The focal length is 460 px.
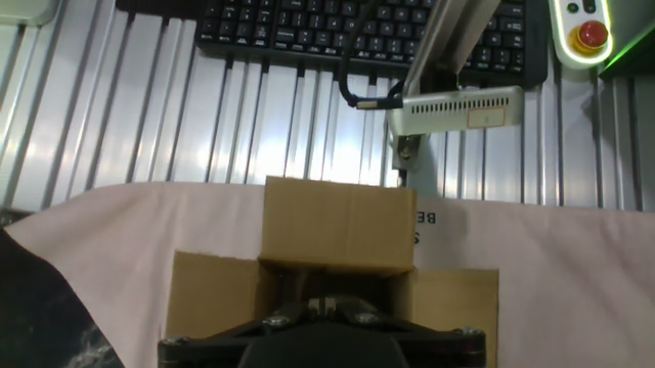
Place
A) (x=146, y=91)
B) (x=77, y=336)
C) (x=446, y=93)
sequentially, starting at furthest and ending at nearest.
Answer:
(x=146, y=91) > (x=77, y=336) > (x=446, y=93)

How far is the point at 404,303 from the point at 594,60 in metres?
0.340

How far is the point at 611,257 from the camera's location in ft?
1.496

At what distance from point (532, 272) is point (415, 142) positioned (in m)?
0.170

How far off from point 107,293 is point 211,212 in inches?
4.83

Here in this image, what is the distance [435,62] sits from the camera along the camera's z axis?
13.31 inches

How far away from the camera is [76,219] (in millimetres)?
445

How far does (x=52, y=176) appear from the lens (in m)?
0.481

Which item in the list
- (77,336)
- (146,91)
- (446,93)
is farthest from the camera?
(146,91)

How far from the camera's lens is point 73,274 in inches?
17.74

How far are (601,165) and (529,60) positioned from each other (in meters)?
0.132

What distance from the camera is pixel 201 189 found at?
471mm

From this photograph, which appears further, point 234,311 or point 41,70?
point 41,70

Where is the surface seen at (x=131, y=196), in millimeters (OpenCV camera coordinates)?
(-199, 17, 464)

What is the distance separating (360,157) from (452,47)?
19.1 centimetres

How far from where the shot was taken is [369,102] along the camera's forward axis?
296 millimetres

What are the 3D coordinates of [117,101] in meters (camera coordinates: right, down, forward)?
(-0.231, -0.085, 0.502)

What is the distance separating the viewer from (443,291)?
0.979 feet

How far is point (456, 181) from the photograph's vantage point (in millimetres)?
481

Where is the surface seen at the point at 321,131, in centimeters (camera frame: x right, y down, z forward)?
(-0.9, -5.2, 49.5)

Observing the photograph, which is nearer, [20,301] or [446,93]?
[446,93]

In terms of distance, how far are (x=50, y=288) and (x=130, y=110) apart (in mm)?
195

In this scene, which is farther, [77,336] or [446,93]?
[77,336]
